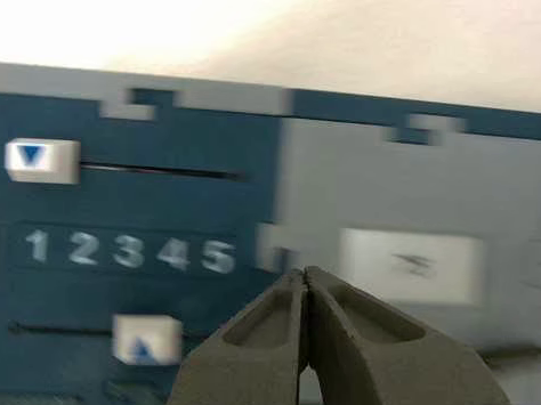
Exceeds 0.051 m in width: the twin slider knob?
No.
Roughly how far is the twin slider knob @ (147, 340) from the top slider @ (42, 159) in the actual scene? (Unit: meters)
0.07 m.
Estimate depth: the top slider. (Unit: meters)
0.15 m.
